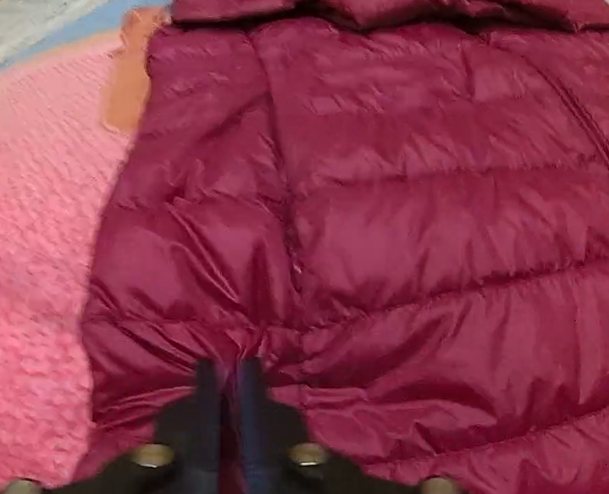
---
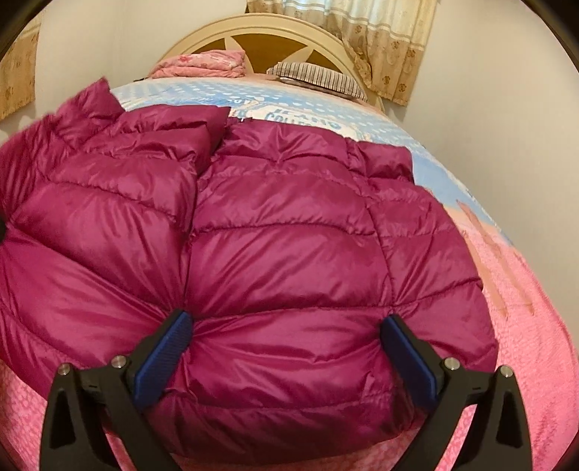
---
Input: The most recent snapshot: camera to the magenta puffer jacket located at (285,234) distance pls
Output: around 11.5 centimeters
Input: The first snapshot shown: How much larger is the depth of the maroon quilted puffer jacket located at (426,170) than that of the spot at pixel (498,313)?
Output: around 4.1 centimeters
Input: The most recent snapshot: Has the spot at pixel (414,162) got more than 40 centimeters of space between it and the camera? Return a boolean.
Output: true
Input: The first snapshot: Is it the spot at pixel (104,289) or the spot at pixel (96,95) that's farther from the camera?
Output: the spot at pixel (96,95)
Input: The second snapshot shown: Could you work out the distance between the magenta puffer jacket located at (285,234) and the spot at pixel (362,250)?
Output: around 4.3 centimeters
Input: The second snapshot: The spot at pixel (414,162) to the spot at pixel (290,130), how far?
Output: around 44.5 centimeters
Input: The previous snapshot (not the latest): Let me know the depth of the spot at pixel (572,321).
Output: around 11.0 centimeters
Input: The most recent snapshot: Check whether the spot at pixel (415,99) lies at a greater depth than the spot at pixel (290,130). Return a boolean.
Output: true
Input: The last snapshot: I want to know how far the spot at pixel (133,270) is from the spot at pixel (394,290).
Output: around 13.7 centimeters
